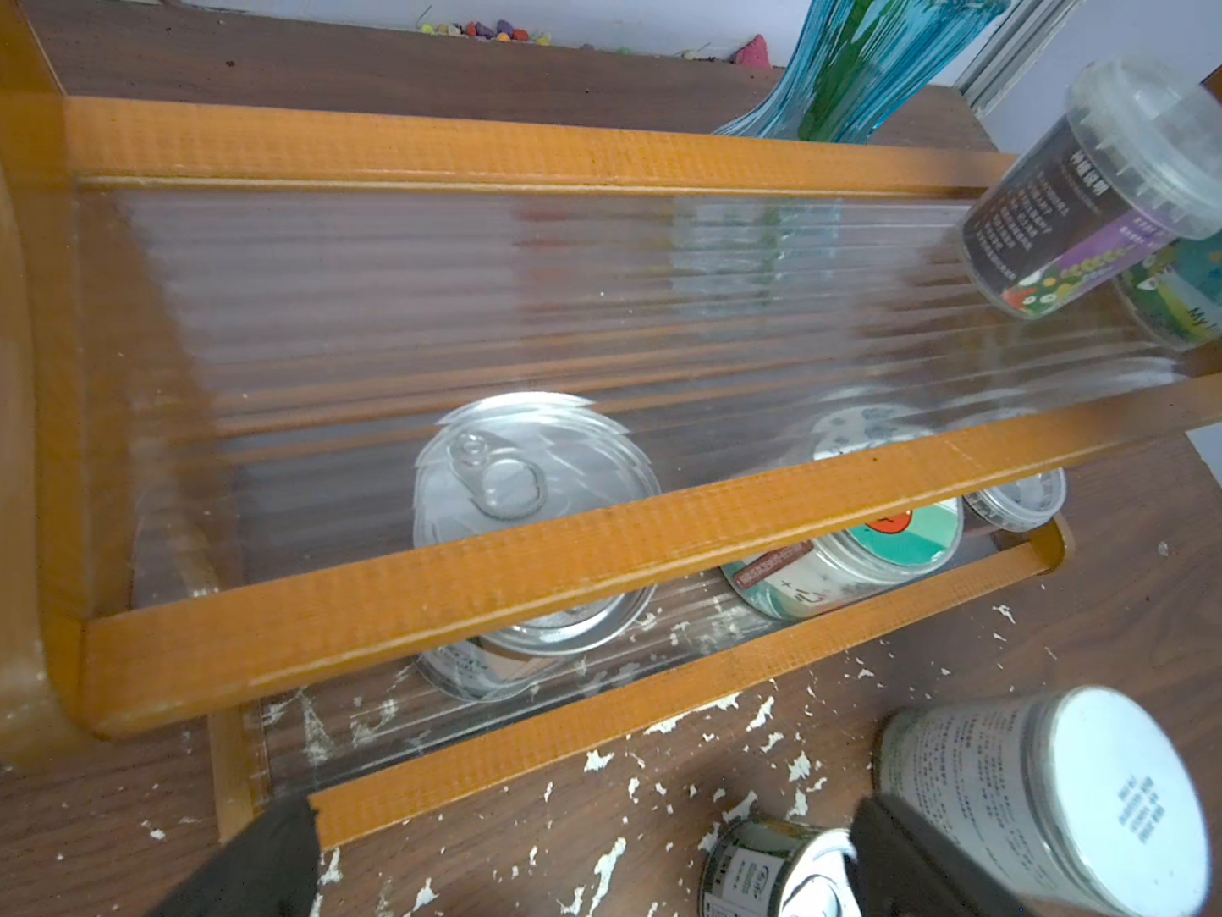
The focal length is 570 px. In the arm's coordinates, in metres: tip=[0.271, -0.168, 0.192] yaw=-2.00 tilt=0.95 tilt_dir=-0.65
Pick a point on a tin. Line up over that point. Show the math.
Tin: at (1054, 785)
Going straight down, the gripper lands at: (457, 804)
Gap right in the picture ≈ 0.225 m
Gap up in the picture ≈ 0.006 m
Picture right, in the arm's axes = (cos(yaw), sin(yaw)) = (cos(-2.00), sin(-2.00)) = (-0.416, -0.909)
Picture up, in the arm's axes = (-sin(yaw), cos(yaw)) = (0.909, -0.416)
Move = gap right × picture right + gap up × picture up = 0.225 × (-0.416, -0.909) + 0.006 × (0.909, -0.416) = (-0.088, -0.207) m
New position = tip + move = (0.271, -0.168) + (-0.088, -0.207) = (0.183, -0.375) m
Distance to move = √((-0.088)² + (-0.207)²) = 0.225 m
Already lined up (within 0.02 m)? 0.225 ≥ 0.02, so no
